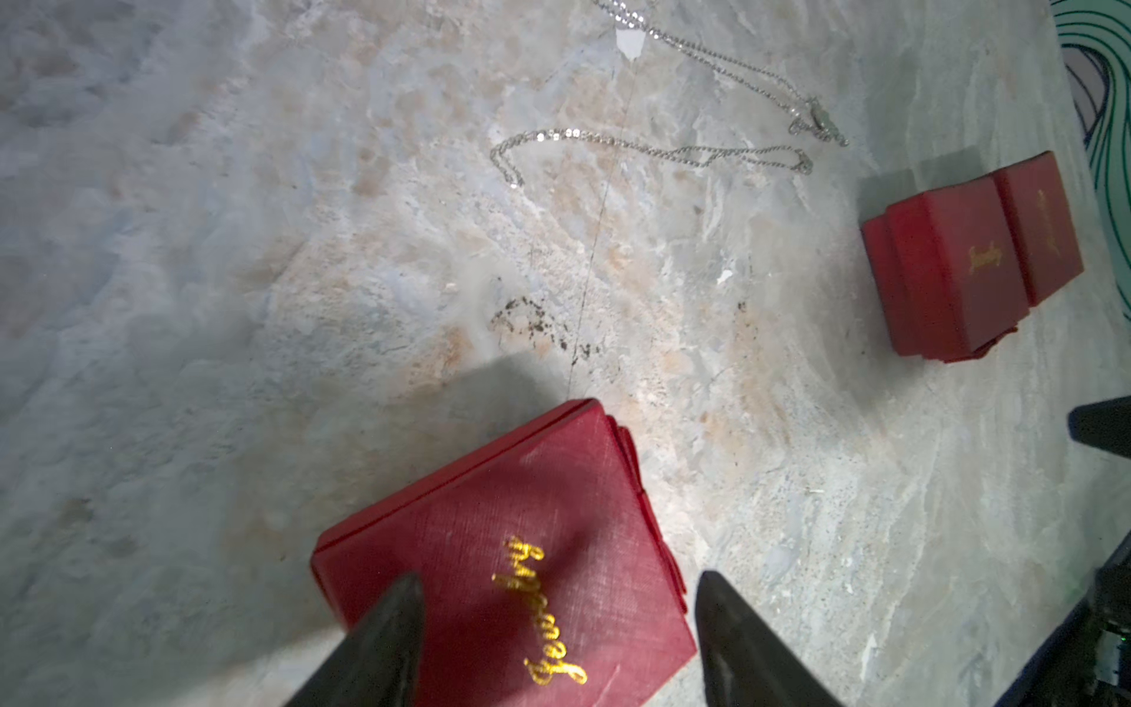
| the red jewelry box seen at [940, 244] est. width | 8 cm |
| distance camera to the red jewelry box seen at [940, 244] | 21 cm |
